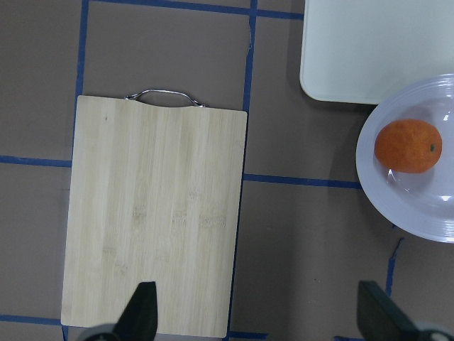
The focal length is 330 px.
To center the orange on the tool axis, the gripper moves 21 cm right and 6 cm up.
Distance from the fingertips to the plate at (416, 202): 42 cm.
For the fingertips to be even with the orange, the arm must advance 26 cm.
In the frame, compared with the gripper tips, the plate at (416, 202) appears higher.
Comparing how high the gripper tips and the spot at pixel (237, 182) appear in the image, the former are lower.
